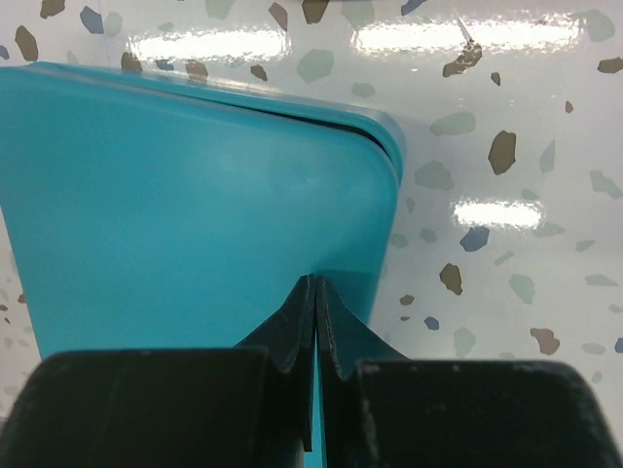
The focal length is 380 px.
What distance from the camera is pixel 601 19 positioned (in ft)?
0.52

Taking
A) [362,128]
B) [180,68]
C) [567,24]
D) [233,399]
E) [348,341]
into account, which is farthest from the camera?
[180,68]

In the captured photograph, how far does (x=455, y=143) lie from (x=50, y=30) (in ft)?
0.77

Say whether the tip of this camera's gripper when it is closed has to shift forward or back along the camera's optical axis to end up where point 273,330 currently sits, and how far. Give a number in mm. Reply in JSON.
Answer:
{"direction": "back", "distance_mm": 58}

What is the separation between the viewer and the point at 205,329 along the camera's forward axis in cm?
17.3

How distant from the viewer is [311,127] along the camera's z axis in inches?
5.24

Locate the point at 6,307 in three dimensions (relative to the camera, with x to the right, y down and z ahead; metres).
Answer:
(-0.258, 0.056, 0.312)

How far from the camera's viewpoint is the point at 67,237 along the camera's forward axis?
0.18 m

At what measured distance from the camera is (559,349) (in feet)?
0.69

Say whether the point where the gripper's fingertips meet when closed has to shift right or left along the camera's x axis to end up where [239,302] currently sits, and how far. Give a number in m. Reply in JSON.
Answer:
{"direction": "left", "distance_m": 0.032}

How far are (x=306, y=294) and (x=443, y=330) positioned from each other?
135 mm

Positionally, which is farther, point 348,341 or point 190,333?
point 190,333

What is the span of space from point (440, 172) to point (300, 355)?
14.6 centimetres

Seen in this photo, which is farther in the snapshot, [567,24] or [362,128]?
[567,24]

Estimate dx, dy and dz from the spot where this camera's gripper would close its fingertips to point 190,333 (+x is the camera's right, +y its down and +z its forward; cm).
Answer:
(-5.8, 2.6, 2.7)

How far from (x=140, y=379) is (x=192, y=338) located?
0.15 m

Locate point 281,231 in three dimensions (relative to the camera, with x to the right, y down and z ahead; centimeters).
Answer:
(-1.4, -0.3, 14.5)

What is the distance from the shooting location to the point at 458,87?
0.18m

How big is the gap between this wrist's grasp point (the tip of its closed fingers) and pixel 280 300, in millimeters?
18

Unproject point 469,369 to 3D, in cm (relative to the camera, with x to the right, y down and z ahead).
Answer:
(1.3, 1.1, 3.3)

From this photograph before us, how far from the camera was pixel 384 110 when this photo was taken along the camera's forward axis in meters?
0.19

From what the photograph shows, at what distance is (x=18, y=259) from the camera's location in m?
0.19

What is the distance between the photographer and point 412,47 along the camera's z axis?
0.18m

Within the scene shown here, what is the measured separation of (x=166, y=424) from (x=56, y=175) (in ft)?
0.57

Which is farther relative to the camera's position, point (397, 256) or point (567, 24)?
point (397, 256)

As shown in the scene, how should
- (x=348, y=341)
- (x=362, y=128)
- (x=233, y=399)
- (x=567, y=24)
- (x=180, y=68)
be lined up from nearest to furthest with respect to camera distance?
(x=233, y=399) < (x=348, y=341) < (x=362, y=128) < (x=567, y=24) < (x=180, y=68)

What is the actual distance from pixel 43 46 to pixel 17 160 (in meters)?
0.10
